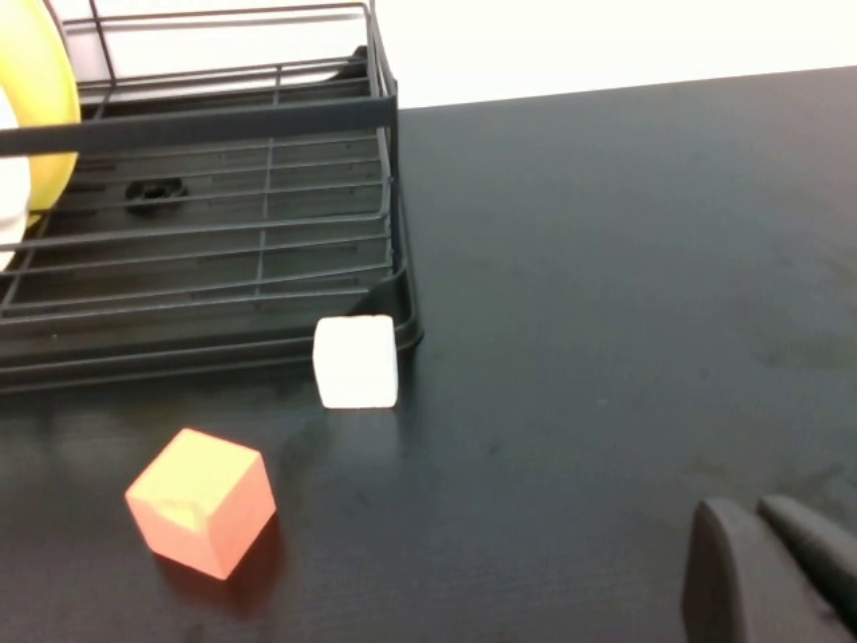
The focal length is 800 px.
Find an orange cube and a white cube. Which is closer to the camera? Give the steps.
Orange cube: at (201, 503), depth ≈ 26.1 cm
White cube: at (355, 365), depth ≈ 31.9 cm
Comparison: 26.1 < 31.9
Closer: orange cube
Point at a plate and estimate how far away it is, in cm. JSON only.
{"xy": [36, 77], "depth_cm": 37.3}
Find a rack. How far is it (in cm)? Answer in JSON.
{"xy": [228, 215], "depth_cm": 42.3}
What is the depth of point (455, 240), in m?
0.42
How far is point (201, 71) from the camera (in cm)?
50.0
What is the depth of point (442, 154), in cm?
48.4
